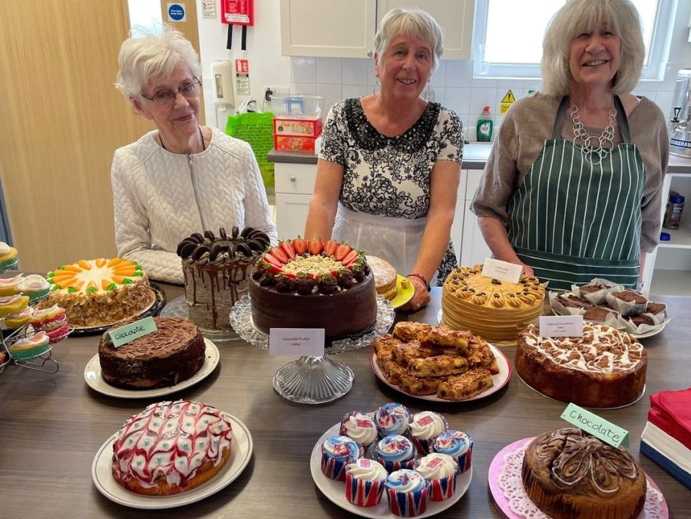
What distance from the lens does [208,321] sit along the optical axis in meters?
1.57

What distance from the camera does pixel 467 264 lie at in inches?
143

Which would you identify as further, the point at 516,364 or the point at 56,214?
the point at 56,214

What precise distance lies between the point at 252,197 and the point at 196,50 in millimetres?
2126

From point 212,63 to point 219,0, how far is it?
405 mm

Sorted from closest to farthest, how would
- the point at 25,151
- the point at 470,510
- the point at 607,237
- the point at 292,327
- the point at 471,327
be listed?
the point at 470,510 → the point at 292,327 → the point at 471,327 → the point at 607,237 → the point at 25,151

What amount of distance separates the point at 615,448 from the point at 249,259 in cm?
96

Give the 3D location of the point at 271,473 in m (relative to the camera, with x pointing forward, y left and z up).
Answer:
(1.07, 0.14, -0.40)

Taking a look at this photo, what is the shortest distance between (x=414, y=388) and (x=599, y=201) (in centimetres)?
111

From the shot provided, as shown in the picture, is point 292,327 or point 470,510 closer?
point 470,510

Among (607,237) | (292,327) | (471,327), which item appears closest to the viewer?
(292,327)

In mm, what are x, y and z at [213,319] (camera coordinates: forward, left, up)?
(1562, 357, -163)

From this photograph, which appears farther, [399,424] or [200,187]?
[200,187]

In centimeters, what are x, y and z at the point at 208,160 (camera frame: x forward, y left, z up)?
(216, 51, 37)

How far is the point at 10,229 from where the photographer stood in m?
4.30

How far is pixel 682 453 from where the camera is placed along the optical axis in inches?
40.4

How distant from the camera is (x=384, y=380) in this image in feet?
4.30

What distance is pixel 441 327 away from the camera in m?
1.40

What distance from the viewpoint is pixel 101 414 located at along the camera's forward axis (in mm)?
1244

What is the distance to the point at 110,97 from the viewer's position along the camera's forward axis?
154 inches

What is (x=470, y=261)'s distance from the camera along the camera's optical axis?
11.9ft

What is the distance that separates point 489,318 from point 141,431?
89 cm

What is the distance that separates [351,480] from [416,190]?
133cm
